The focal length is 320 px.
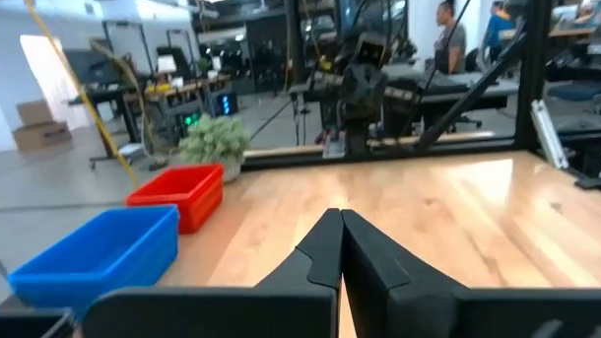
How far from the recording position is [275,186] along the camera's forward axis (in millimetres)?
667

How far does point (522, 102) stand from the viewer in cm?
64.9

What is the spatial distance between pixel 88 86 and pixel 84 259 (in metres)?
3.890

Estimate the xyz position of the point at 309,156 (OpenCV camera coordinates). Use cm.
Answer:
(2.4, -3.2, 79.6)

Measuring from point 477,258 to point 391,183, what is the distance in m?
0.253

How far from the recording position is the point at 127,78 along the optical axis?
3.682m

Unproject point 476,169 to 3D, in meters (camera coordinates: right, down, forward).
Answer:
(0.348, 0.000, 0.619)

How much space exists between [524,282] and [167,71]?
4.664 m

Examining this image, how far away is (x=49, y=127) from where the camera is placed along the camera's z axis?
4.874 meters

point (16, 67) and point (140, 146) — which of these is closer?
point (140, 146)

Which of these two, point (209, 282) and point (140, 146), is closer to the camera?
point (209, 282)

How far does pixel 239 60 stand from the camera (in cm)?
490.1

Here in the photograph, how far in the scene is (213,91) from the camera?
4761 millimetres

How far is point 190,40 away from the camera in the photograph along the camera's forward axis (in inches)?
190.08

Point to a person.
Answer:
(451, 31)

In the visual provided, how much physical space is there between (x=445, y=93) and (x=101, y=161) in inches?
180.13

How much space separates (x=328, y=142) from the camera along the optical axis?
836mm

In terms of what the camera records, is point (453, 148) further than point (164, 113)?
No
